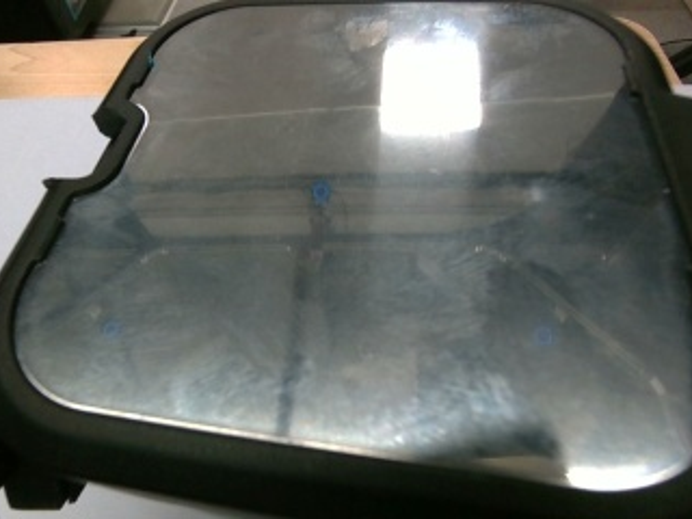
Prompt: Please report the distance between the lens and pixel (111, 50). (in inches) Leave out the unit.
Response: 10.2

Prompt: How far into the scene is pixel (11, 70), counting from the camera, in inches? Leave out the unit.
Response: 10.0

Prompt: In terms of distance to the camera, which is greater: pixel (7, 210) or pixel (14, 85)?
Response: pixel (14, 85)

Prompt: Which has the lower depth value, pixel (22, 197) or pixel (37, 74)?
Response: pixel (22, 197)

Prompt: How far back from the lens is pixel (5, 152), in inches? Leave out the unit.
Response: 7.4

